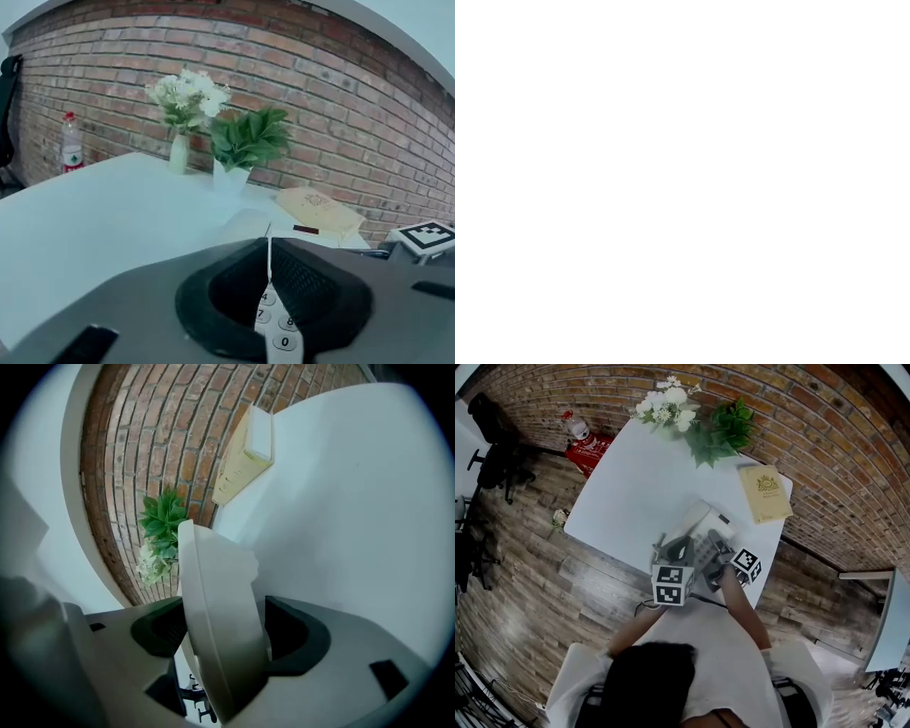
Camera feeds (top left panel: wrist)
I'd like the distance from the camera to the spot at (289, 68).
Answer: Roughly 42.4 cm from the viewpoint.
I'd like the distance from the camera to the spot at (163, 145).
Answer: Roughly 59.9 cm from the viewpoint.
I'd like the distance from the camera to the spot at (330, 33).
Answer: Roughly 33.9 cm from the viewpoint.
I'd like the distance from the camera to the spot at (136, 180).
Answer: Roughly 43.4 cm from the viewpoint.
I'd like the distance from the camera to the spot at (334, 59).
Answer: Roughly 37.2 cm from the viewpoint.
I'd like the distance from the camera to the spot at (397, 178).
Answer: Roughly 46.3 cm from the viewpoint.
